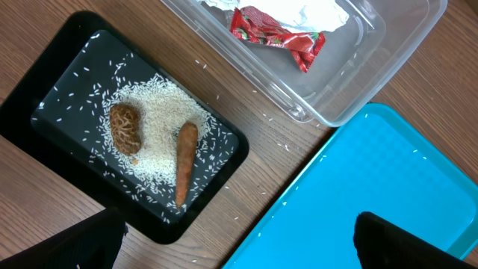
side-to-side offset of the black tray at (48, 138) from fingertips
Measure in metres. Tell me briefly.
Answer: 0.260 meters to the left or so.
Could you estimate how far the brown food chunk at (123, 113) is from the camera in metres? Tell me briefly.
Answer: It's roughly 0.309 meters from the lens.
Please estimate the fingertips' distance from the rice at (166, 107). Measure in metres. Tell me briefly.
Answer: It measures 0.268 meters.
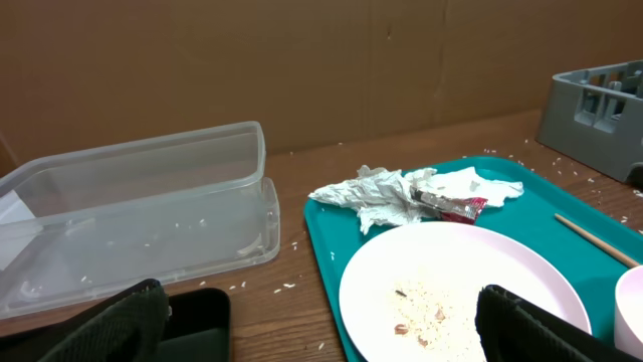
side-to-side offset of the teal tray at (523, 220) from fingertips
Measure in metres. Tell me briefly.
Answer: 0.227 meters to the right or so.
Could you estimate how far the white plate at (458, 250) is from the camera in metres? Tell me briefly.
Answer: It's roughly 0.321 meters from the lens.
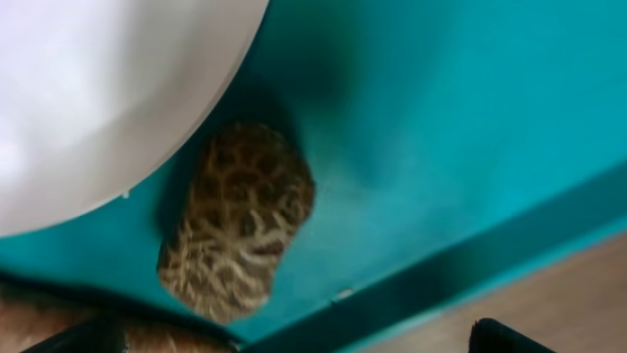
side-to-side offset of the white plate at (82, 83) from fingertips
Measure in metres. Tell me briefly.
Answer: 0.056 meters to the left or so.
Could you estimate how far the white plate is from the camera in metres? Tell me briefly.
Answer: It's roughly 0.097 meters from the lens.
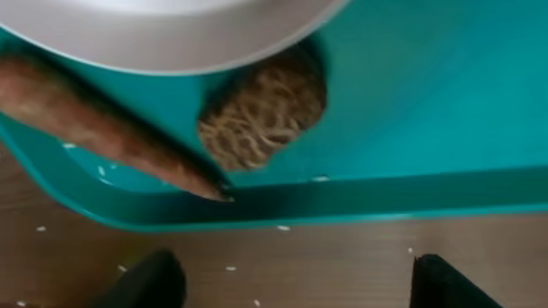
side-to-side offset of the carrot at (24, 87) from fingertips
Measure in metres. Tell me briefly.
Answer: 0.112 meters to the left or so.
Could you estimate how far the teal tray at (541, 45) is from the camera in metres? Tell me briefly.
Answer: It's roughly 0.182 meters from the lens.
